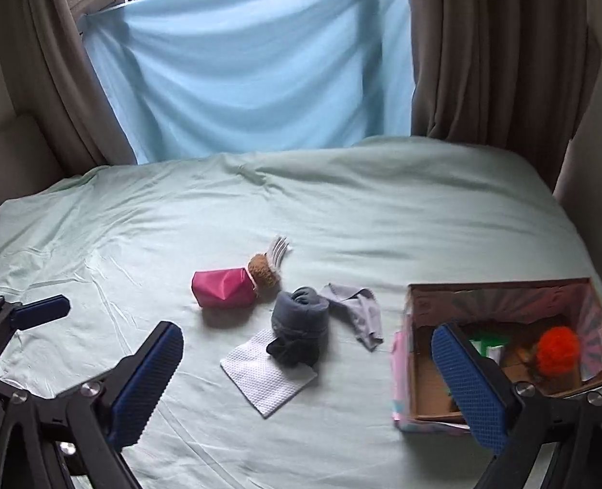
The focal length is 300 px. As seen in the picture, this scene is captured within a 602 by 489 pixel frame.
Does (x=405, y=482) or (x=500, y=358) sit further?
(x=500, y=358)

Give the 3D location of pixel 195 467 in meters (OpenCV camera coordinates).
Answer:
(-0.146, 0.307, 0.301)

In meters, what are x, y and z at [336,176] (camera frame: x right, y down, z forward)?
(0.084, -0.162, 0.689)

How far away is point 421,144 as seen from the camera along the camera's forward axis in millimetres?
692

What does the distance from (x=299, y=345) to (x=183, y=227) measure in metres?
0.437

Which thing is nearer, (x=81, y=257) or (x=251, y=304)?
(x=251, y=304)

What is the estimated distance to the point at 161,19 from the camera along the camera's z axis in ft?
2.471

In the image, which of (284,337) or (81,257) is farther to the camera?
(81,257)

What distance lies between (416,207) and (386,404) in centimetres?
40.6

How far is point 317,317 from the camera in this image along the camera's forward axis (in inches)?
15.56

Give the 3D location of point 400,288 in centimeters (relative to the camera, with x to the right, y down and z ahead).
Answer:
(16.4, 7.3, 46.8)

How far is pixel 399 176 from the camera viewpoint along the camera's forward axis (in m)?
0.656

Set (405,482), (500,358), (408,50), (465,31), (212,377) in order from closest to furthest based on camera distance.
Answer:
(405,482), (500,358), (212,377), (465,31), (408,50)

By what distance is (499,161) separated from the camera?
24.21 inches

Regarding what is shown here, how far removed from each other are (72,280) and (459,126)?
3.698ft

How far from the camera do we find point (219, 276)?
0.481 m

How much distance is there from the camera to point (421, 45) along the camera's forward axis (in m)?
0.580

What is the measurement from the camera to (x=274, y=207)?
2.197 feet

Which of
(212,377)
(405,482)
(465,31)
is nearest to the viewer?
(405,482)

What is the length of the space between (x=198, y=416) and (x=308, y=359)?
186 mm

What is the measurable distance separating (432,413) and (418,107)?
0.756 metres

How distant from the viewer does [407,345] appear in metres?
0.303

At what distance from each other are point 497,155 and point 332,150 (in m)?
0.446
